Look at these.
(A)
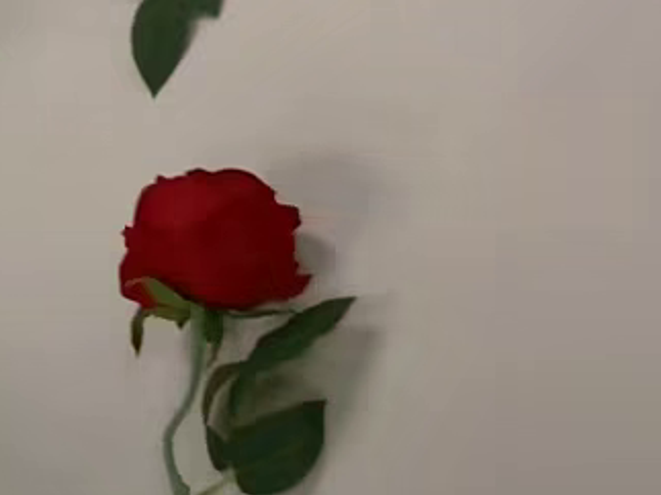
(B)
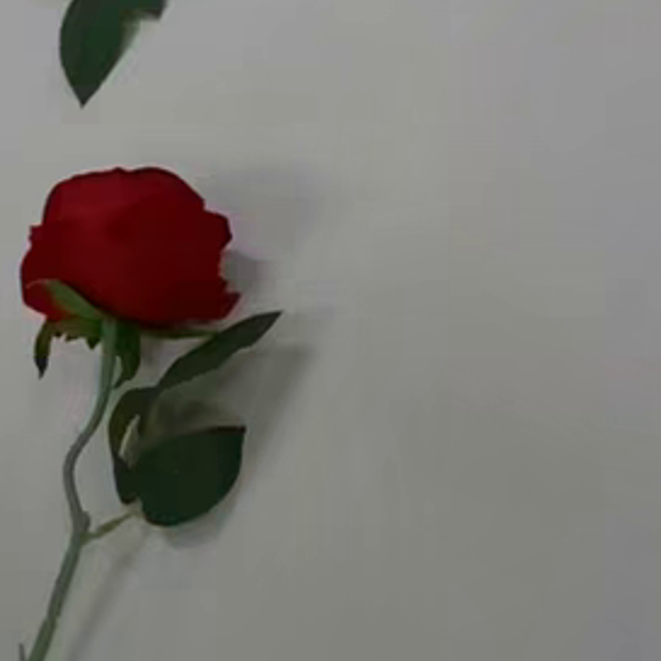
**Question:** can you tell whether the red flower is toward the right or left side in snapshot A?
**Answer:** left

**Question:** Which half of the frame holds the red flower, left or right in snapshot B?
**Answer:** left

